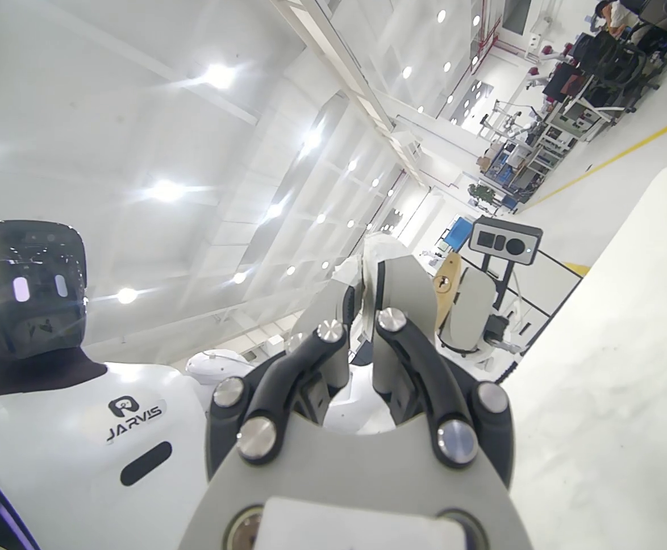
Question: What distance separates the dark keyhole at [444, 283] from the camera?
Answer: That's 0.7 feet.

Question: distance from the spot at pixel [199, 289] to the dark keyhole at [444, 283]?
Answer: The distance is about 15.7 feet.

Question: What is the depth value of the spot at pixel [347, 69]?
Answer: 10.8 feet, roughly.

Question: Range to the spot at pixel [199, 289]?
Answer: It's roughly 14.6 feet from the lens.

